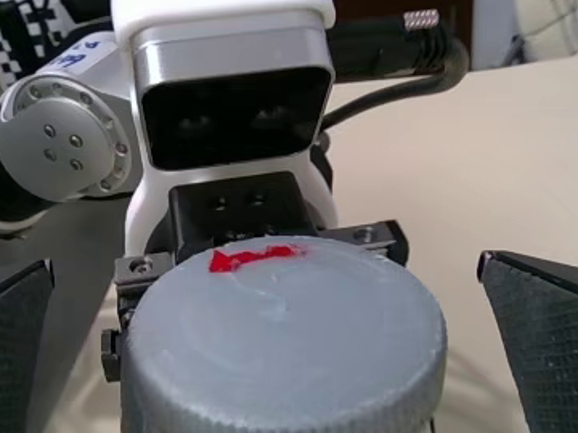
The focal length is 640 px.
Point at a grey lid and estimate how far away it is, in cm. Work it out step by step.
Position in the image: (296, 366)
Edges: (127, 357), (443, 357)
Size in pixels = 443 - 127 = 316 px
True size ~ 4.3 cm
Distance = focal length * true size / size in pixels = 640 * 4.3 / 316 = 8.7 cm
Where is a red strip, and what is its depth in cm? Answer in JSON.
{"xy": [223, 262], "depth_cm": 10.7}
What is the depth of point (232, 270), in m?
0.10
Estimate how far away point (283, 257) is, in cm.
10.6
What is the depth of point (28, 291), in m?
0.09
